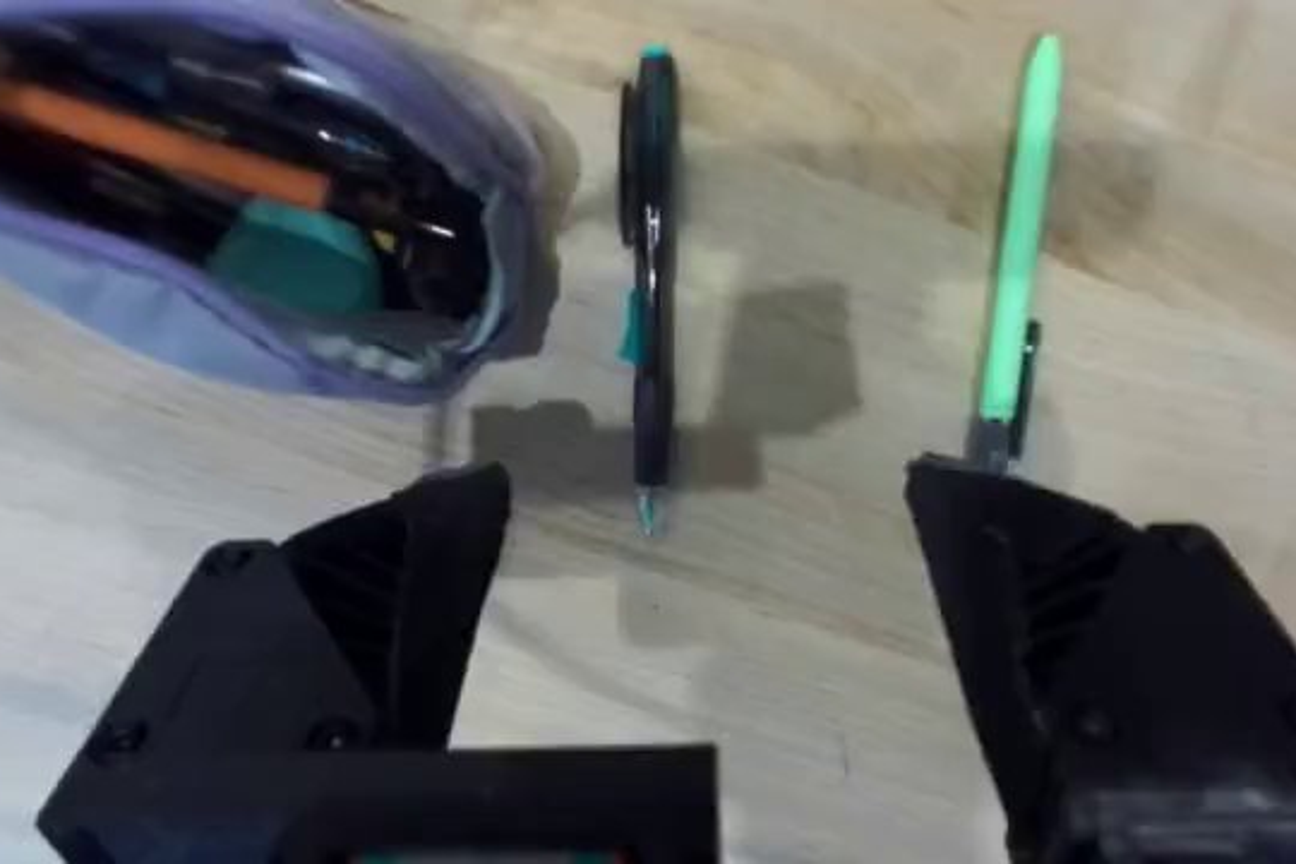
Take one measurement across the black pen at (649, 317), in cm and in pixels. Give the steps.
True span ≈ 14.5 cm
Edge pixels: (649, 46), (649, 531)
Span in the image = 531 - 46 = 485 px
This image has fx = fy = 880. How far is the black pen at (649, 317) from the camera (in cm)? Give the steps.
Distance from the camera = focal length × true span / span in the image = 880 × 14.5 / 485 = 26.3 cm
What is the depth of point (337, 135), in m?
0.23
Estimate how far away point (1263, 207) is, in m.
0.27
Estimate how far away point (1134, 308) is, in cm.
27.5
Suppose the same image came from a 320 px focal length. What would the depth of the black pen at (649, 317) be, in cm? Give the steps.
Distance from the camera = focal length × true span / span in the image = 320 × 14.5 / 485 = 9.6 cm
